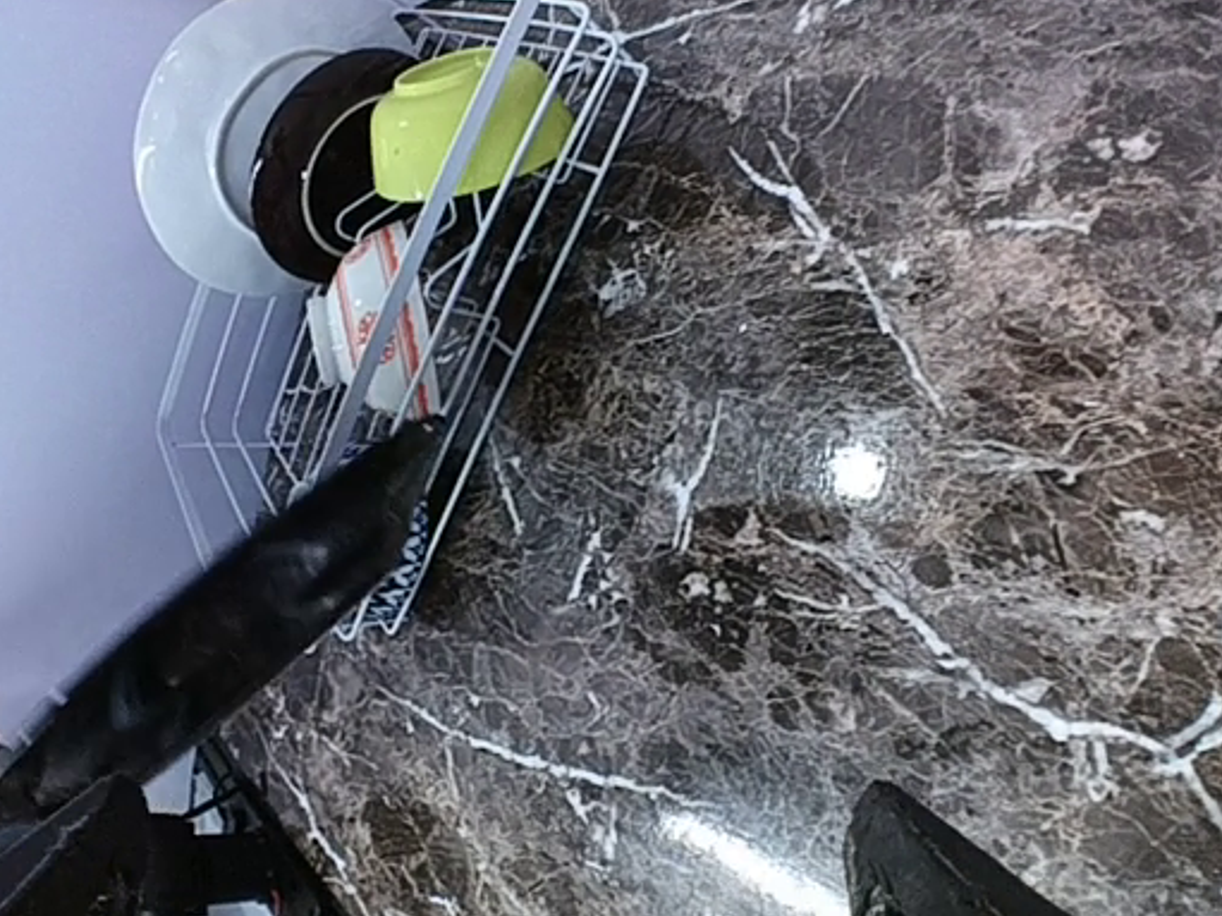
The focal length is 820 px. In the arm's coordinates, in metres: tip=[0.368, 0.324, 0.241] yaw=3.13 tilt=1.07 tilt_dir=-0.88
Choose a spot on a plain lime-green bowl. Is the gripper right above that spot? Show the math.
Plain lime-green bowl: pixel (414, 123)
Going straight down, the gripper lands at: (1007, 696)
Error right in the picture ≈ -0.188 m
Error up in the picture ≈ 0.269 m
Picture right, in the arm's axes = (cos(yaw), sin(yaw)) = (cos(3.13), sin(3.13)) = (-1.000, 0.012)
Picture up, in the arm's axes = (-sin(yaw), cos(yaw)) = (-0.012, -1.000)
Move = error right × picture right + error up × picture up = -0.188 × (-1.000, 0.012) + 0.269 × (-0.012, -1.000) = (0.185, -0.271) m
New position = tip + move = (0.368, 0.324) + (0.185, -0.271) = (0.553, 0.053) m
Length of the move = √(0.185² + (-0.271)²) = 0.328 m
Lined up (within 0.02 m)? 0.328 ≥ 0.02, so no
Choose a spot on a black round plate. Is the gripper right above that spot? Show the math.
Black round plate: pixel (362, 75)
Going straight down, the gripper lands at: (1007, 696)
Error right in the picture ≈ -0.247 m
Error up in the picture ≈ 0.341 m
Picture right, in the arm's axes = (cos(yaw), sin(yaw)) = (cos(3.13), sin(3.13)) = (-1.000, 0.012)
Picture up, in the arm's axes = (-sin(yaw), cos(yaw)) = (-0.012, -1.000)
Move = error right × picture right + error up × picture up = -0.247 × (-1.000, 0.012) + 0.341 × (-0.012, -1.000) = (0.243, -0.344) m
New position = tip + move = (0.368, 0.324) + (0.243, -0.344) = (0.611, -0.020) m
Length of the move = √(0.243² + (-0.344)²) = 0.421 m
Lined up (within 0.02 m)? 0.421 ≥ 0.02, so no
